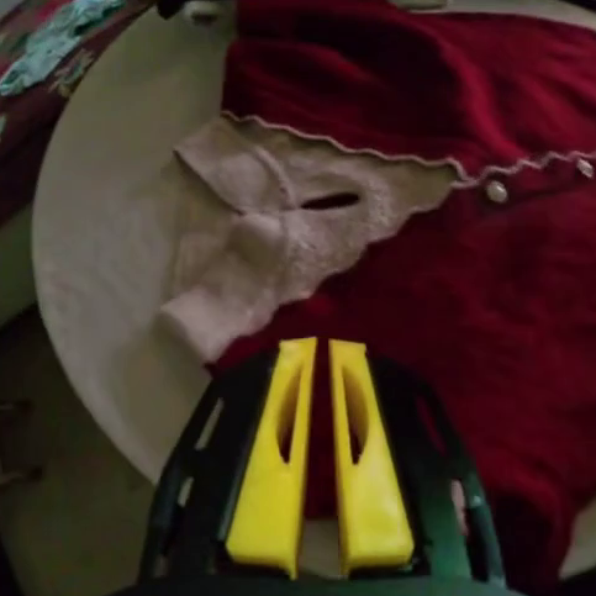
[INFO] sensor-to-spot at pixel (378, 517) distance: 6.0 cm
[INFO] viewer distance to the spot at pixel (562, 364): 20.4 cm
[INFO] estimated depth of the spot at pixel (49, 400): 121.1 cm
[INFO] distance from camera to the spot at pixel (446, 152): 26.5 cm
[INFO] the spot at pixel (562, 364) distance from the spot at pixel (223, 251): 27.9 cm
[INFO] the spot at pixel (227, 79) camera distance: 31.7 cm
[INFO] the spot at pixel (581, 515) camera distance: 17.7 cm
